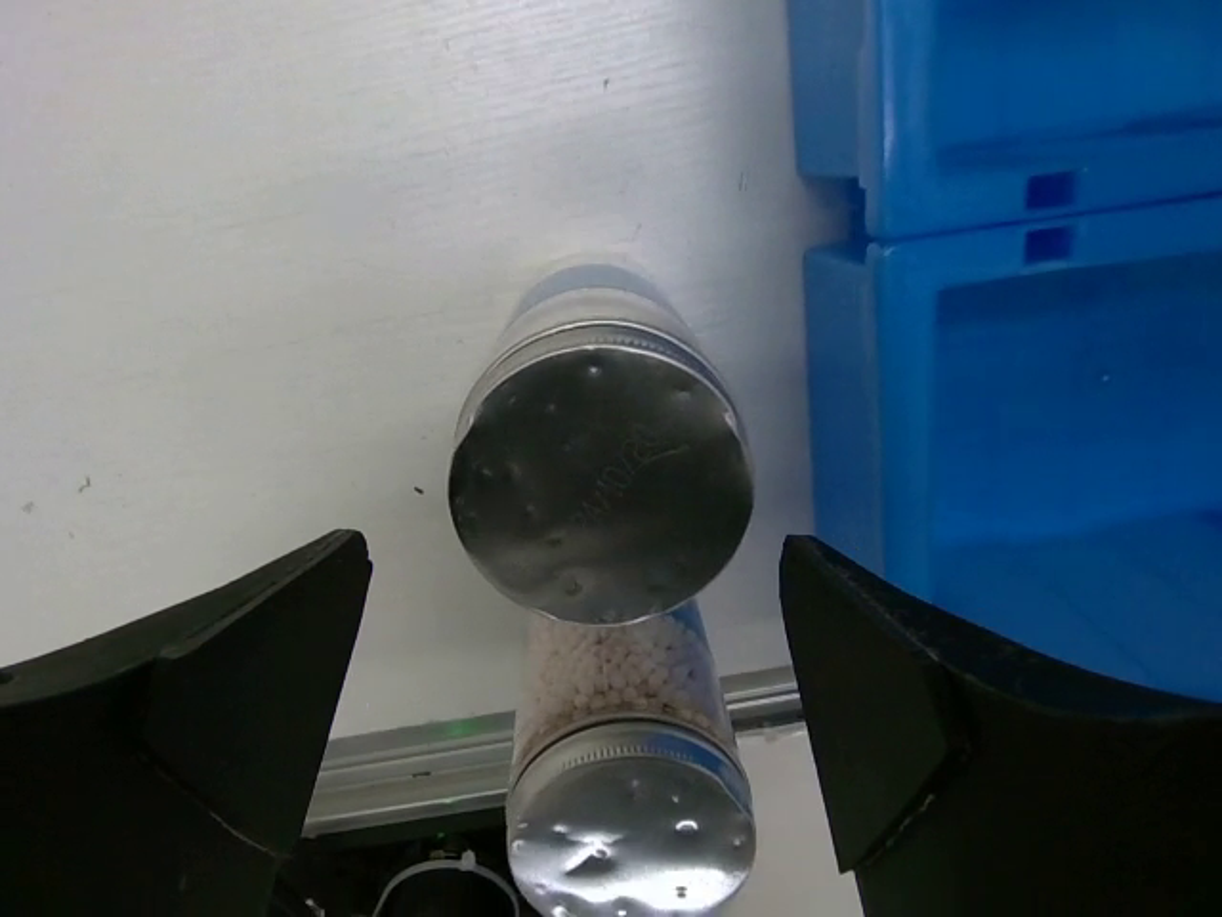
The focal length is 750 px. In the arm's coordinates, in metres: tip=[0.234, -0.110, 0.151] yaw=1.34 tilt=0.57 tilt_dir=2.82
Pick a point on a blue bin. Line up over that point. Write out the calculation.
Blue bin: pixel (1016, 381)
Spot straight below the gripper: (569, 550)
Offset right in the picture ≈ 0.170 m
Offset up in the picture ≈ 0.004 m
Picture right, in the arm's axes = (cos(yaw), sin(yaw)) = (cos(1.34), sin(1.34)) = (0.229, 0.973)
Picture up, in the arm's axes = (-sin(yaw), cos(yaw)) = (-0.973, 0.229)
Move = offset right · picture right + offset up · picture up = 0.170 · (0.229, 0.973) + 0.004 · (-0.973, 0.229) = (0.035, 0.166) m
Target = tip + move = (0.234, -0.110) + (0.035, 0.166) = (0.269, 0.056) m
Distance to move = √(0.035² + 0.166²) = 0.170 m
Already lined up (within 0.02 m)? 0.170 ≥ 0.02, so no
